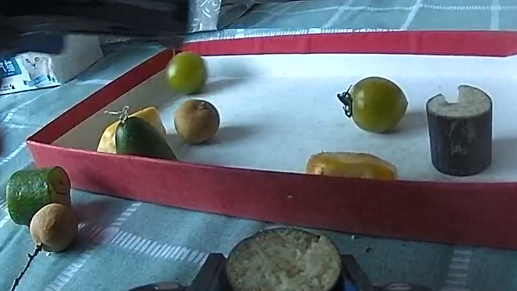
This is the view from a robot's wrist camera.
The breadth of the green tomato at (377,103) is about 35 mm.
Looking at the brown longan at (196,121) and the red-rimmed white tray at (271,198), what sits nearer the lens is the red-rimmed white tray.
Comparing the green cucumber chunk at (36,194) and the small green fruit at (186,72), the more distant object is the small green fruit.
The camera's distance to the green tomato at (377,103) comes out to 280 mm.
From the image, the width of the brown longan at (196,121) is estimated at 31 mm.
